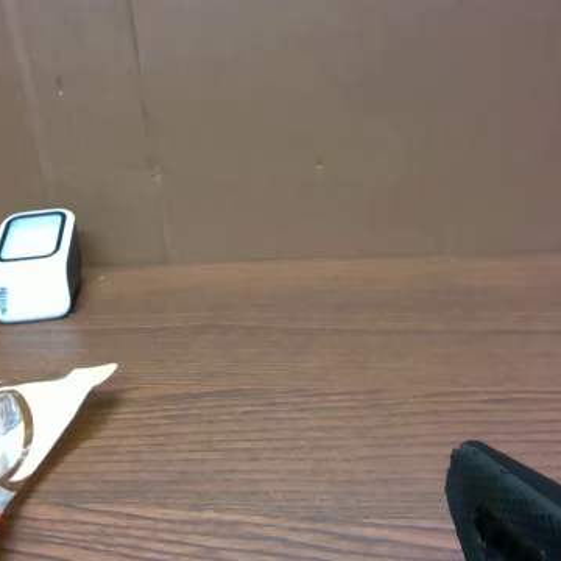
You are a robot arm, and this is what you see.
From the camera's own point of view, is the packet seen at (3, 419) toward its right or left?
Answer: left
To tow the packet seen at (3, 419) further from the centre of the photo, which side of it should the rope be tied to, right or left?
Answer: left
